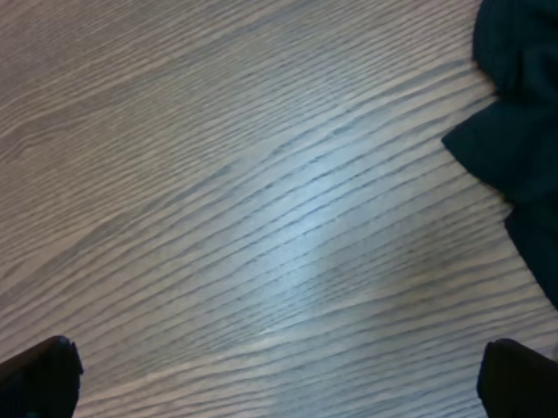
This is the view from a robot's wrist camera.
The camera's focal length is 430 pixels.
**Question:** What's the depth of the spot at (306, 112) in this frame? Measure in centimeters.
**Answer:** 30.1

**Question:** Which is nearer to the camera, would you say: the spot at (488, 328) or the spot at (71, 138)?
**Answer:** spot at (488, 328)

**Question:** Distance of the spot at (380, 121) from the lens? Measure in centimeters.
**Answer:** 29.1

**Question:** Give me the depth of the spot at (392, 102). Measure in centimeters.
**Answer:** 28.9

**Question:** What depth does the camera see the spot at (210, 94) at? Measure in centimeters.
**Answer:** 31.5

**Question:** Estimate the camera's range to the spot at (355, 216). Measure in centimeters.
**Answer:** 29.5

